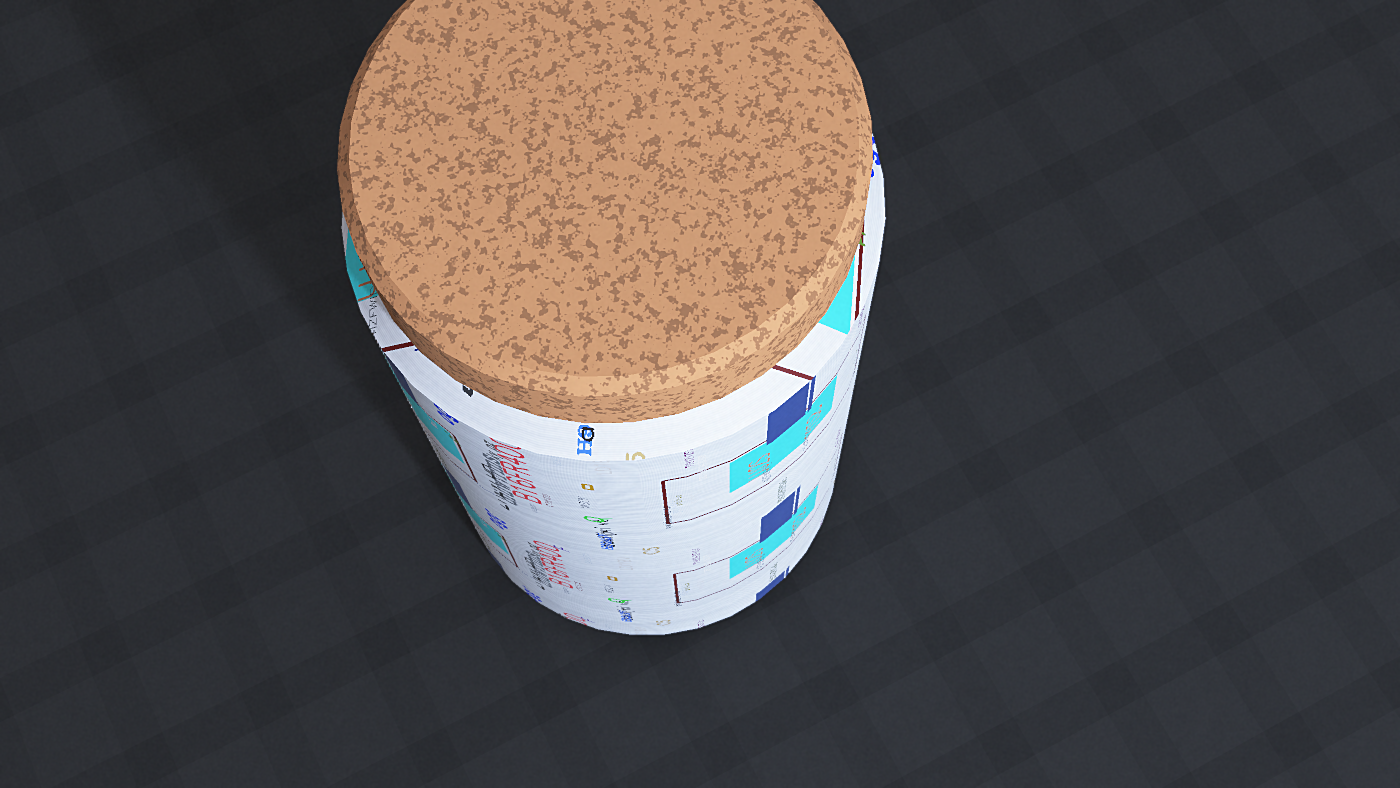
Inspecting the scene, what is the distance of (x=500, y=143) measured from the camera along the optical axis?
0.23m

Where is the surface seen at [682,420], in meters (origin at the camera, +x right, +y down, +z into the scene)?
(-0.002, 0.004, 0.238)

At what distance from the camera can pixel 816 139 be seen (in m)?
0.23

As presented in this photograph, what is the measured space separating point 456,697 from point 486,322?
0.490ft

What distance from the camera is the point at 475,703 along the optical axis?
354 millimetres

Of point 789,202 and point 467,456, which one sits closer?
point 789,202

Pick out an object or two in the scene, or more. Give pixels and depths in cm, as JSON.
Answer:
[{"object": "jar", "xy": [620, 282], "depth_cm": 22.7}]

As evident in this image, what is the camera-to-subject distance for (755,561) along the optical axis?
32.1 centimetres

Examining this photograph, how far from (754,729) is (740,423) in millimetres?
128

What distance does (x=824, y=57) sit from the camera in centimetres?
23.7

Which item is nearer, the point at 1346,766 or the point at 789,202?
the point at 789,202

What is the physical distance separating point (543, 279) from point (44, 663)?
0.19 metres

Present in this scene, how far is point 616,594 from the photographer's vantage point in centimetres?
31.8

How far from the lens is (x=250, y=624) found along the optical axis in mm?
360

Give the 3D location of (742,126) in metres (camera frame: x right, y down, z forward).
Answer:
(0.006, -0.036, 0.234)

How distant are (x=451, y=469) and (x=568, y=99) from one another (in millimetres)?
78

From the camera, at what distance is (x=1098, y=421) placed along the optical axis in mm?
372
